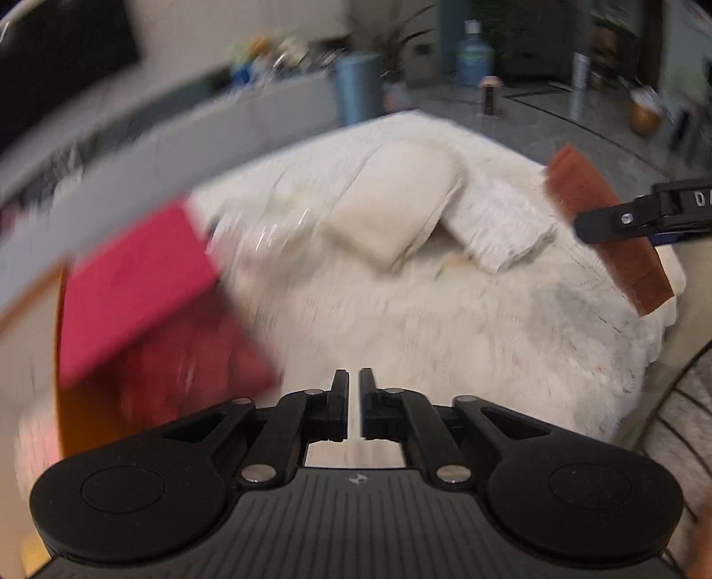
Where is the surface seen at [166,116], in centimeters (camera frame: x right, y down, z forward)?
(-101.5, -96.1, 135.7)

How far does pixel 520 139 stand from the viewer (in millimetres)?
1384

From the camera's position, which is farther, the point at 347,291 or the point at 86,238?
the point at 86,238

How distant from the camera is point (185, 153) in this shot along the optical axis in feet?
4.403

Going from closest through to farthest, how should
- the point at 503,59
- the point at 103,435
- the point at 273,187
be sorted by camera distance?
the point at 103,435 < the point at 273,187 < the point at 503,59

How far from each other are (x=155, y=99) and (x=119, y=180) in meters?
0.478

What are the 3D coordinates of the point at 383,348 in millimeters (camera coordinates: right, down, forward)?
(19, 39, 251)

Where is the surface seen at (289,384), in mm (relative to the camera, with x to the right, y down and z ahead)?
(-51, 65, 239)

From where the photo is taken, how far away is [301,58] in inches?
57.93

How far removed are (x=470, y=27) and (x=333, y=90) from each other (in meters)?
1.365

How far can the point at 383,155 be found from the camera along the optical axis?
338mm

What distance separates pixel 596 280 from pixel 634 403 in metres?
0.133

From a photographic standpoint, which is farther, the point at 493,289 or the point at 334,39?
the point at 334,39

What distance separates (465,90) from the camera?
6.641 feet

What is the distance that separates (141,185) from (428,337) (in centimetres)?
161.9

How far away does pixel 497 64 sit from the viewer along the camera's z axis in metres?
2.018

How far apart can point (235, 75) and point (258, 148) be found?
0.473 metres

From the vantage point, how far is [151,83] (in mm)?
1187

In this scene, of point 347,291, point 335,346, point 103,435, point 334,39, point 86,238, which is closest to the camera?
point 103,435

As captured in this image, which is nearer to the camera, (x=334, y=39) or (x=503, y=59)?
(x=334, y=39)

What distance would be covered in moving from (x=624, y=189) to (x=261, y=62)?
1.848m

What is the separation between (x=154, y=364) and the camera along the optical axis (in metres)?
0.163

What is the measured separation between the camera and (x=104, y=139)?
1.206 meters
